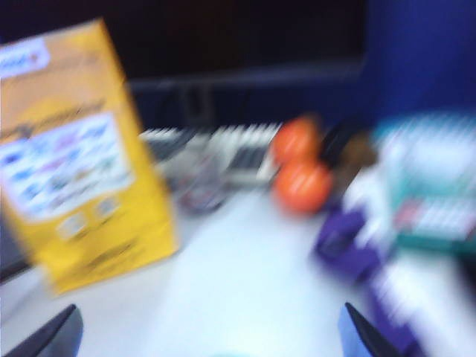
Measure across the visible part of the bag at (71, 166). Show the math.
Real span ~ 28.0 cm
Opposite edges: (24, 40), (113, 277)
Span in pixels = sqrt((113 - 24)**2 + (277 - 40)**2) = 253 px
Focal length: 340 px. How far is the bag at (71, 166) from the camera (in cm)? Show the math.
Depth = focal length * real span / span in pixels = 340 * 28.0 / 253 = 37.6 cm
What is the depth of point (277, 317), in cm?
35.4
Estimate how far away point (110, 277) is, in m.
0.43
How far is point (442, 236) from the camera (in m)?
0.30
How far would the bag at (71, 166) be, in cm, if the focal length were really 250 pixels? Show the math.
Depth = focal length * real span / span in pixels = 250 * 28.0 / 253 = 27.7 cm
